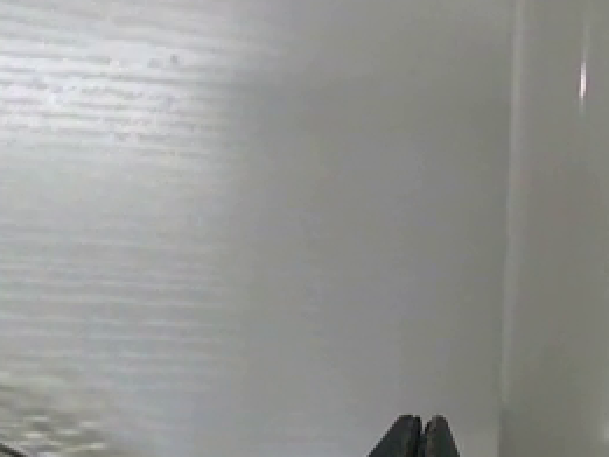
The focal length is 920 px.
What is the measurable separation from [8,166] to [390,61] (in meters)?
0.093

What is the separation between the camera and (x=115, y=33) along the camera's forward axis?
0.730 ft

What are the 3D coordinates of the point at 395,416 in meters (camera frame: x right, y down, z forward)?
(0.024, 0.051, 0.244)

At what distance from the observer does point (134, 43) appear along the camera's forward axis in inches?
8.77

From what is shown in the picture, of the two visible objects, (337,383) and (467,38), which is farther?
(337,383)

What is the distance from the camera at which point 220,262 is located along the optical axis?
234mm

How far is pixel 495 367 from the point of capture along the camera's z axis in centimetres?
24.0

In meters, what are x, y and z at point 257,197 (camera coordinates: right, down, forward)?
(-0.011, -0.007, 0.230)

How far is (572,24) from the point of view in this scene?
219 mm

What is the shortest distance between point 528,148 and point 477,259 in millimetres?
31

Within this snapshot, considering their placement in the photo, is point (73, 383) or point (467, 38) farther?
point (73, 383)

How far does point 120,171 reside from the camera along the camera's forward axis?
9.04 inches

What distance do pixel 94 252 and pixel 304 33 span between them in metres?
0.073

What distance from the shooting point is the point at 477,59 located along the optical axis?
222mm

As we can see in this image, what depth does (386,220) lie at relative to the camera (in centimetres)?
23.1

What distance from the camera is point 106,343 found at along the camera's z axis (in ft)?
0.787

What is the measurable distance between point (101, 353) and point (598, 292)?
0.424ft

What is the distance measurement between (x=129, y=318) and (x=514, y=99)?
11.0 cm

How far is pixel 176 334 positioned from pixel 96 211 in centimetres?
3.6

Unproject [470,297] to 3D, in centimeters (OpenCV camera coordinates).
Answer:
(4.3, 1.8, 23.6)
